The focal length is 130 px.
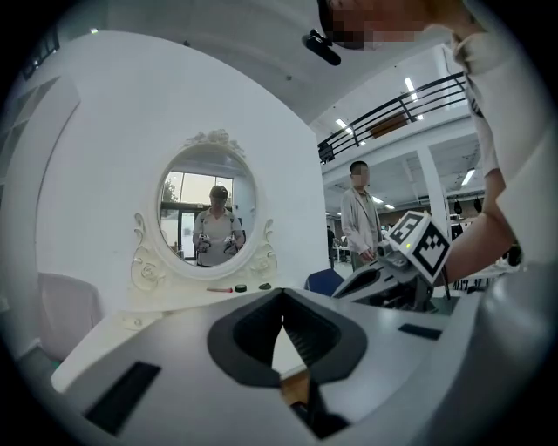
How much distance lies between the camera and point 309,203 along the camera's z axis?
2.915 feet

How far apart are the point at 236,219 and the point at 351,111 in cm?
552.9

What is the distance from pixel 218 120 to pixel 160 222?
57.2 cm

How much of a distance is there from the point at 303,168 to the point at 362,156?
219.1 cm

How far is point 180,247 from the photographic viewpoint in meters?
0.466

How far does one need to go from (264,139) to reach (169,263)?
79.9 cm

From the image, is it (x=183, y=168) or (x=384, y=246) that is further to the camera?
(x=183, y=168)

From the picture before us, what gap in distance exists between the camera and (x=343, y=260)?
18.590ft

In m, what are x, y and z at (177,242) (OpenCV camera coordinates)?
(-0.421, 0.084, 0.461)

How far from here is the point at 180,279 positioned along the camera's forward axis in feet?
1.399

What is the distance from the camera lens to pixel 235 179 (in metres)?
0.625

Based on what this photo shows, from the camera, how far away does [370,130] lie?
7.352ft

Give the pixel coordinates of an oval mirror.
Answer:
[210, 213]

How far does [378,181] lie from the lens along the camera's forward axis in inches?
117.34

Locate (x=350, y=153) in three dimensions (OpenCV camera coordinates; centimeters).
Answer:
(147.7, -143.8, 238.3)

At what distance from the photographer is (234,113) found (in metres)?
0.611

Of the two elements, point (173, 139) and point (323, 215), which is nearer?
point (173, 139)

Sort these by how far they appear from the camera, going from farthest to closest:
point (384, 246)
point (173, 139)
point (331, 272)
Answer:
1. point (331, 272)
2. point (173, 139)
3. point (384, 246)
